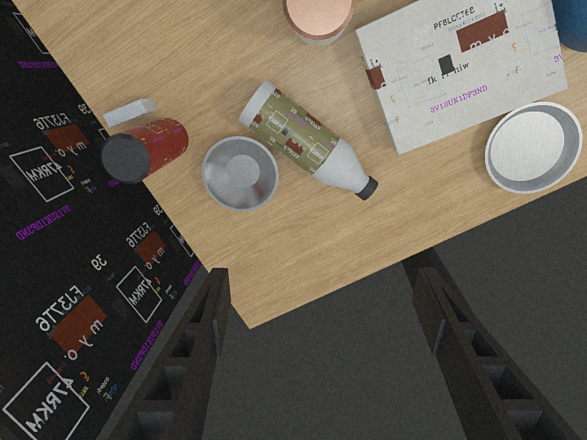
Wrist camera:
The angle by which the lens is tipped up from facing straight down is 22°.
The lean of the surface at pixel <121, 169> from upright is 90°.
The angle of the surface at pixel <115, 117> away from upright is 90°.
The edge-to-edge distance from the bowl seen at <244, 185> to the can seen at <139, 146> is 30 mm.
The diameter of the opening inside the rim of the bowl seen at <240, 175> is 94 mm.
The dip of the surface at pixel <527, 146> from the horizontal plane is 0°.
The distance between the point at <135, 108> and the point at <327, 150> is 239 mm.
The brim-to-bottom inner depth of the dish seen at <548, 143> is 15 mm.
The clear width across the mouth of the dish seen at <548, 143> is 106 mm.
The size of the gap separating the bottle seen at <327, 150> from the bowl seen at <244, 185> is 8 mm.
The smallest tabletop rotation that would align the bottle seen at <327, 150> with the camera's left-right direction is 37°.
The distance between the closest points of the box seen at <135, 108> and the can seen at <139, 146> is 12 mm.
